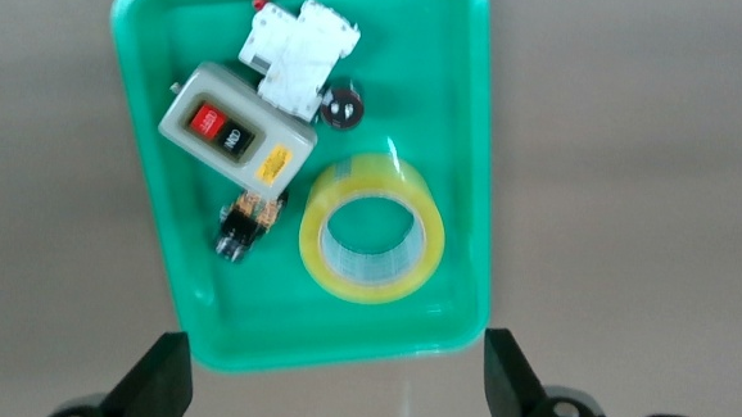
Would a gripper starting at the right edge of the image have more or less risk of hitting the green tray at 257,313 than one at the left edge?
less
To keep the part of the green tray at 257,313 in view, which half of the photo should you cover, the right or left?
right
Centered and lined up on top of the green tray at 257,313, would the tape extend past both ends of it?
no
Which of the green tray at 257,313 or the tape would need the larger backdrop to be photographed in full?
the green tray
